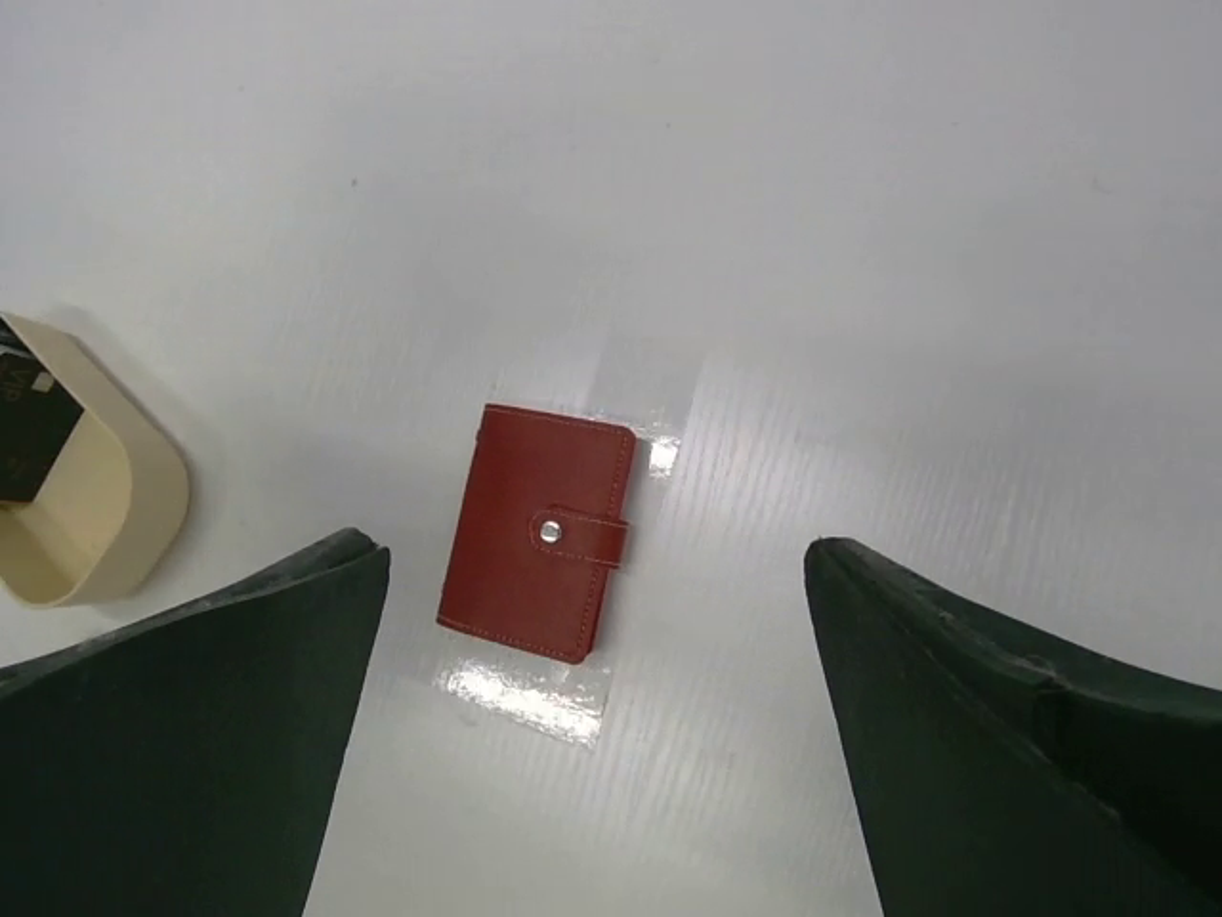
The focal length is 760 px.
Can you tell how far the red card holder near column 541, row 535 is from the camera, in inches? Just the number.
12.8
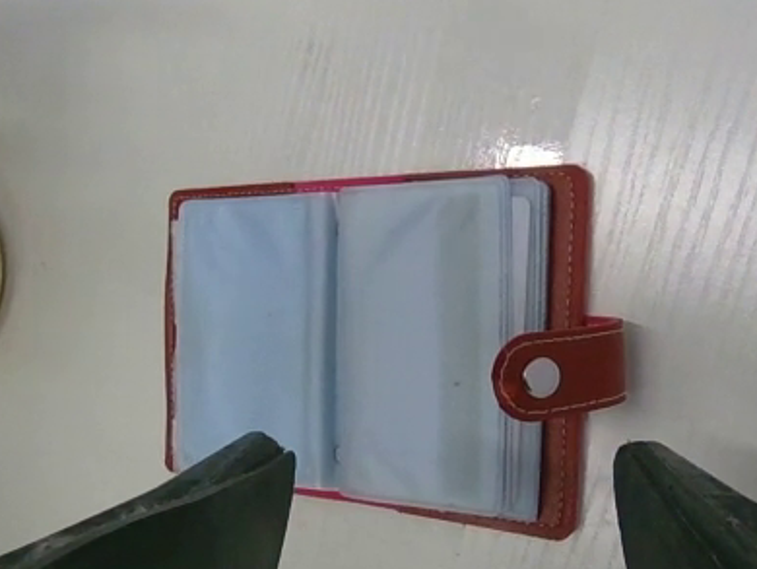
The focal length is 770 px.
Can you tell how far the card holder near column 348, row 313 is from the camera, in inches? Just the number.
9.3
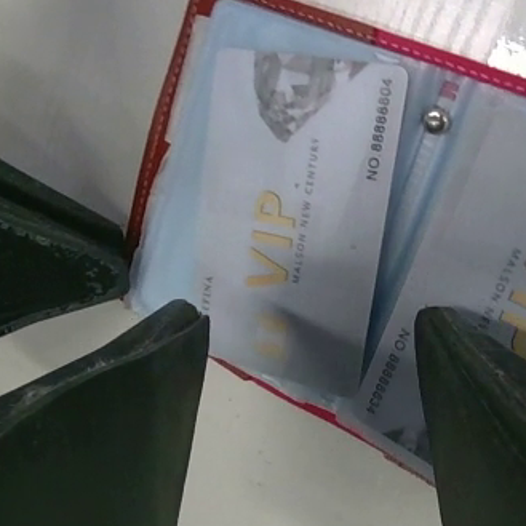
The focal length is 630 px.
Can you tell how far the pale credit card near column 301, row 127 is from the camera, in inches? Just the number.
6.5
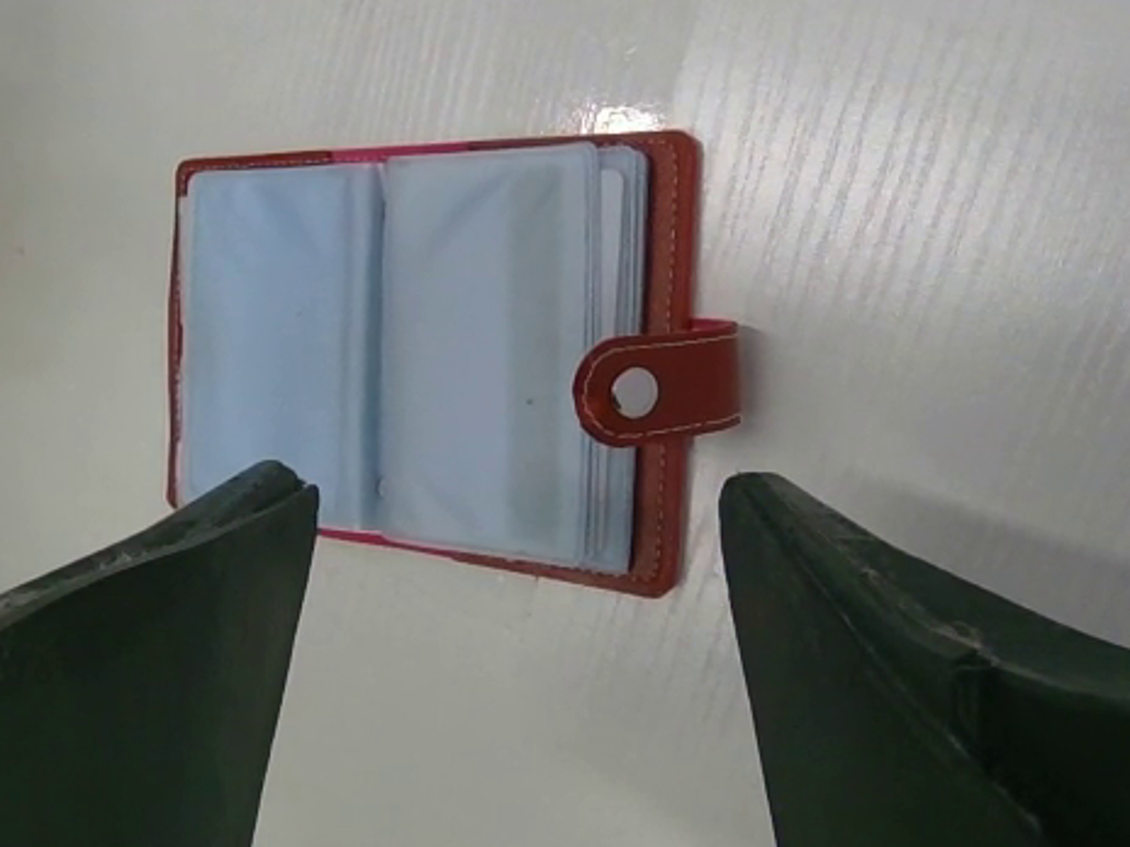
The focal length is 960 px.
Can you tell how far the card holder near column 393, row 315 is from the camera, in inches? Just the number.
9.4
